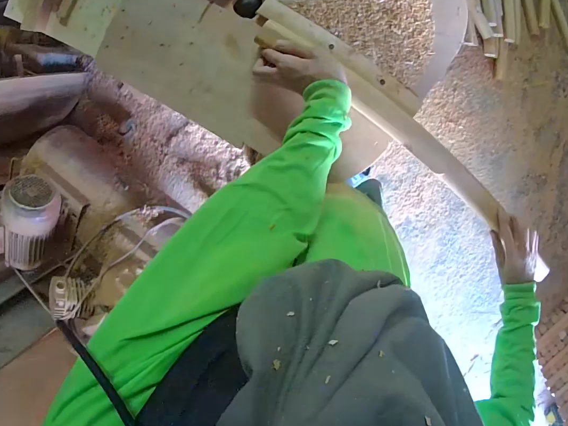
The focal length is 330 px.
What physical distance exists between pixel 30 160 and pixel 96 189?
11.82 inches

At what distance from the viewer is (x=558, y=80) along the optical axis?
980 millimetres

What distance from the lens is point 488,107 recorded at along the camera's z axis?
3.674 ft

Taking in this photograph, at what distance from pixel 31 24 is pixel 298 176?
2.293 feet

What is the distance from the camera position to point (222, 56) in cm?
48.1

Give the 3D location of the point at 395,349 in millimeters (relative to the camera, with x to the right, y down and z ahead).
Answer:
(75, 90, 197)

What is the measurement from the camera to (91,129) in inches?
55.53

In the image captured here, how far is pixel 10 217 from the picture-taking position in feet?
2.143

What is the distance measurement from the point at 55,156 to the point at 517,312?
4.251 feet

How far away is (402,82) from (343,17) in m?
0.134

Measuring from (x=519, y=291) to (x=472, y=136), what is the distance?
37.07 inches

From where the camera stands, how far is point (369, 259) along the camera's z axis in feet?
1.290

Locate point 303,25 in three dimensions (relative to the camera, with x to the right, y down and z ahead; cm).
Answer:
(2.9, -28.6, 43.8)

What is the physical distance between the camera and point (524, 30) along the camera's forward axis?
0.926m

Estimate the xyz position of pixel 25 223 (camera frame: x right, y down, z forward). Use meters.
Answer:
(-0.685, 0.011, 0.671)

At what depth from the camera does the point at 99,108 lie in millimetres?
1374

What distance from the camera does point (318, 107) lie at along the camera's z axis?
0.394 meters

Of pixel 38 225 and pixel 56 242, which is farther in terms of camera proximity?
pixel 56 242

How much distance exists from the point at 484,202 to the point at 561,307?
1679 mm
